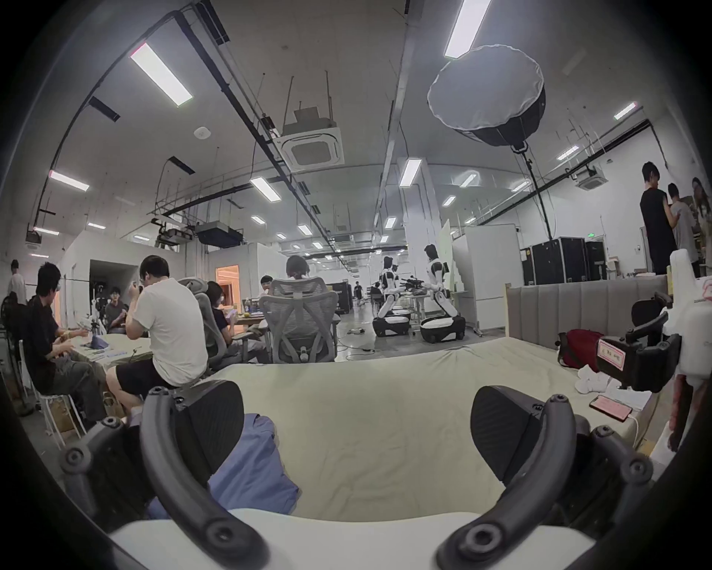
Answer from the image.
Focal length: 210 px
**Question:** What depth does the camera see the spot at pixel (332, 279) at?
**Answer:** I'd estimate 326.5 in.

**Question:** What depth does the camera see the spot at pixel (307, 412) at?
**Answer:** I'd estimate 26.9 in.

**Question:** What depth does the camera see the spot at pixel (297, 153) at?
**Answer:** I'd estimate 115.1 in.

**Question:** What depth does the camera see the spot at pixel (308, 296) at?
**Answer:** I'd estimate 49.0 in.

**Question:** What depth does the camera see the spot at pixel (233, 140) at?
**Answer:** I'd estimate 157.5 in.

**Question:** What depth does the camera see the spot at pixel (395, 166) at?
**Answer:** I'd estimate 246.1 in.

